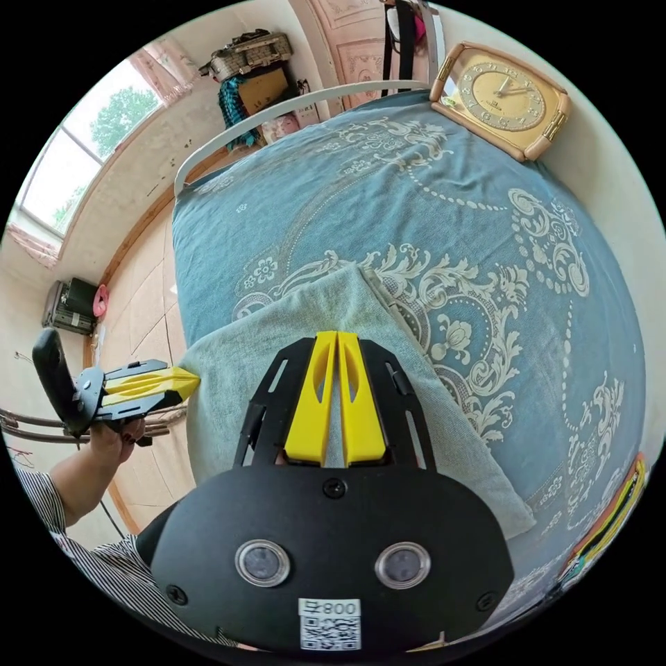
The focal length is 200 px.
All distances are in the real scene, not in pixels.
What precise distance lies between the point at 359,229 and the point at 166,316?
1.464 metres

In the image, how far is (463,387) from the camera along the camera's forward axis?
0.652 feet

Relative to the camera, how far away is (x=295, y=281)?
0.257 m

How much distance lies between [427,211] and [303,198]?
209mm

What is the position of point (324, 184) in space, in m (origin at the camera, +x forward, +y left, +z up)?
(0.287, 0.021, 0.278)

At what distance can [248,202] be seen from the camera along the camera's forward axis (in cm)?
31.1

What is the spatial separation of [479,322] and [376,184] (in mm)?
277

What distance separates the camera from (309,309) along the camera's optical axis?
0.215m

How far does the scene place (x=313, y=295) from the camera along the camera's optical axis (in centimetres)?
21.4

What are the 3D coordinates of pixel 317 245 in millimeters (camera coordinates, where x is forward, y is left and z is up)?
(263, 27, 136)

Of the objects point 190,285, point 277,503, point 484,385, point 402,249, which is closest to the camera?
point 277,503

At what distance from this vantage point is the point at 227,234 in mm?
302

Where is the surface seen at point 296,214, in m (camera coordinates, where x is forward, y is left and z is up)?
(0.282, 0.066, 0.206)

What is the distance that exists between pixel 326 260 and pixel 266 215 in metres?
0.160

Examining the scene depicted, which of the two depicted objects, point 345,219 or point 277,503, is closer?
point 277,503

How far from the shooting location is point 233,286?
0.898 feet

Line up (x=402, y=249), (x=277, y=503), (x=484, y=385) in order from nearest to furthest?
(x=277, y=503), (x=484, y=385), (x=402, y=249)

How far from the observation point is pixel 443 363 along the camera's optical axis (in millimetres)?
208

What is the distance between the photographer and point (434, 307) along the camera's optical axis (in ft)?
0.724

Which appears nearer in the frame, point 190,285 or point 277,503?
point 277,503

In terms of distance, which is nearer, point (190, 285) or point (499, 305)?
point (499, 305)

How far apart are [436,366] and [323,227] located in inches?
9.76

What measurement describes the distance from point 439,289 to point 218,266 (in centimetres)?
34.5
